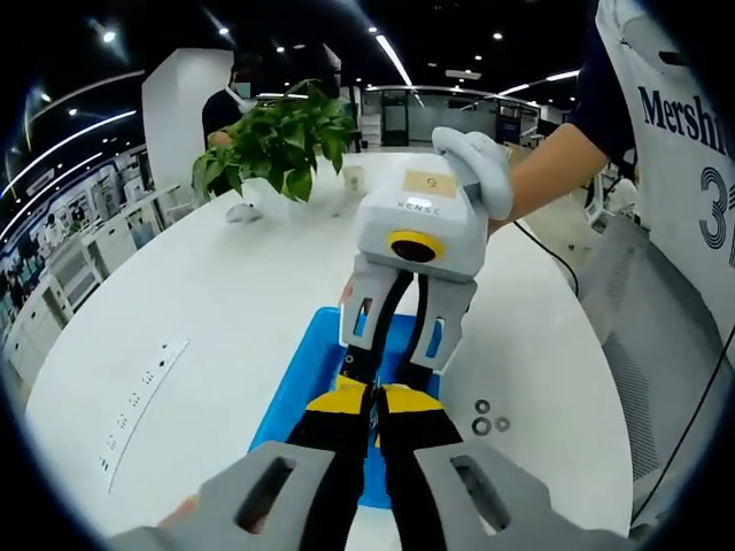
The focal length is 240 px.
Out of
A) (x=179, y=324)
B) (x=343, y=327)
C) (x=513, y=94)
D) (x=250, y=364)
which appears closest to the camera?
(x=343, y=327)

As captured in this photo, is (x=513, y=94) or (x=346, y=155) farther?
(x=513, y=94)

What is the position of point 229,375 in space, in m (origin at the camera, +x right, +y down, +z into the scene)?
(-0.161, 0.112, 0.224)

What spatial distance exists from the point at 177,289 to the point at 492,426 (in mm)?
531

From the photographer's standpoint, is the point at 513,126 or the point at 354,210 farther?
the point at 513,126

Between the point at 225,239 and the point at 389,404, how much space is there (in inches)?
22.93

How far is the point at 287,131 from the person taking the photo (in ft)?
1.256

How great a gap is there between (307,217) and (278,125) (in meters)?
0.245

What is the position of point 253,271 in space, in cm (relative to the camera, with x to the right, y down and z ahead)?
(-20.9, -1.0, 39.3)

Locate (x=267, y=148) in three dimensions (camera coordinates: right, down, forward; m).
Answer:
(-0.207, -0.255, 0.401)

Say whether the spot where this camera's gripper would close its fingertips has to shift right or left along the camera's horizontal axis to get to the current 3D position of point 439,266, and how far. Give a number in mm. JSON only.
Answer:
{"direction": "right", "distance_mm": 34}

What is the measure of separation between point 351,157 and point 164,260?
119.8 cm

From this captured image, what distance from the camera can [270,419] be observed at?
0.471 feet

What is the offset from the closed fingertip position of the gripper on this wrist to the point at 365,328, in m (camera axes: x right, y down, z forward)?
(-0.007, -0.024, 0.041)

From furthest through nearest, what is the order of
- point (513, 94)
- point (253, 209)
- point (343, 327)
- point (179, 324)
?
point (513, 94) > point (253, 209) > point (179, 324) > point (343, 327)

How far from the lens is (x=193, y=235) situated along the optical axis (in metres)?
0.568

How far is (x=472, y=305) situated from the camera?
304mm

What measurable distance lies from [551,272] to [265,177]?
56.2 centimetres

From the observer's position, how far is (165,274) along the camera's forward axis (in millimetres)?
403

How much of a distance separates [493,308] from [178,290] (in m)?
0.536

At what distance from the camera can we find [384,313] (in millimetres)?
159

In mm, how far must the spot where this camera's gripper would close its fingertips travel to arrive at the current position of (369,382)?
34

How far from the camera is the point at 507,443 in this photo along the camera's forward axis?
0.152m

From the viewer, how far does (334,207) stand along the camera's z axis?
0.628m

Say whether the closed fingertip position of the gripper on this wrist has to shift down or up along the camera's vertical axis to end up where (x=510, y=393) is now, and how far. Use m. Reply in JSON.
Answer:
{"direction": "down", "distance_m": 0.059}

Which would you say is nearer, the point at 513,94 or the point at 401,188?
the point at 401,188

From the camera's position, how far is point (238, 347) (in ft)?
0.850
